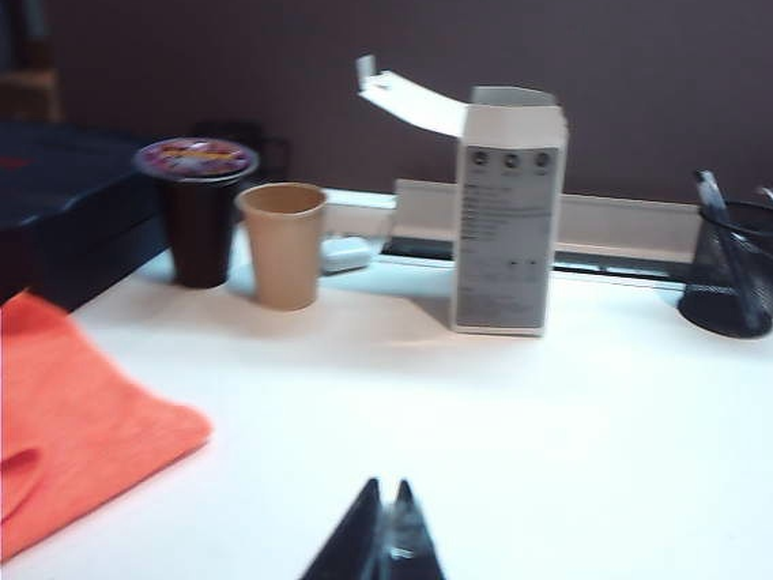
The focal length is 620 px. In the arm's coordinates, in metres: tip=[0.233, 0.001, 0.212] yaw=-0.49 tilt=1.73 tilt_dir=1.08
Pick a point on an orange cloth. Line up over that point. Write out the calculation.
Orange cloth: pixel (74, 424)
Where the gripper would land: below the picture
Offset right in the picture: about -0.215 m
Offset up in the picture: about 0.244 m
Picture right, in the arm's axes = (cos(yaw), sin(yaw)) = (cos(-0.49), sin(-0.49)) = (0.882, -0.471)
Picture up, in the arm's axes = (-sin(yaw), cos(yaw)) = (0.471, 0.882)
Move = offset right * picture right + offset up * picture up = -0.215 * (0.882, -0.471) + 0.244 * (0.471, 0.882) = (-0.075, 0.316) m
New position = tip + move = (0.233, 0.001) + (-0.075, 0.316) = (0.158, 0.317) m
Distance to move = sqrt((-0.075)^2 + 0.316^2) = 0.325 m
Lined up before moving (within 0.02 m)? 0.325 >= 0.02, so no
